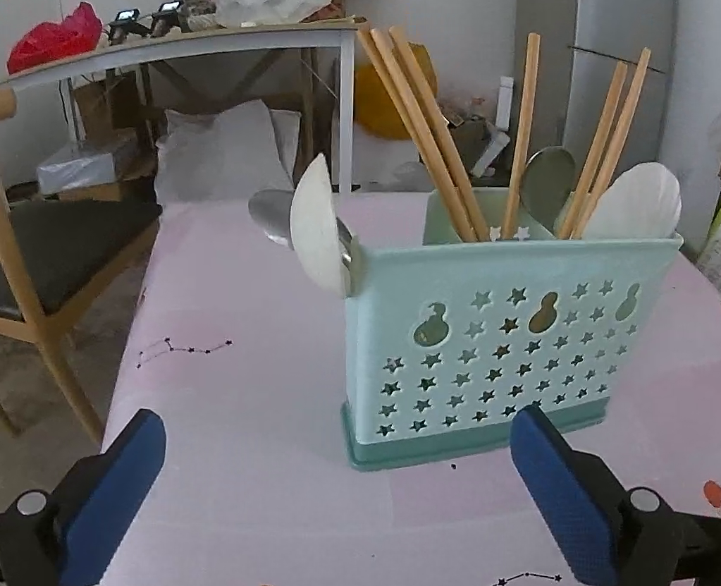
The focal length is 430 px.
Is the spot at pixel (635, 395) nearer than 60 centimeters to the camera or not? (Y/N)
Y
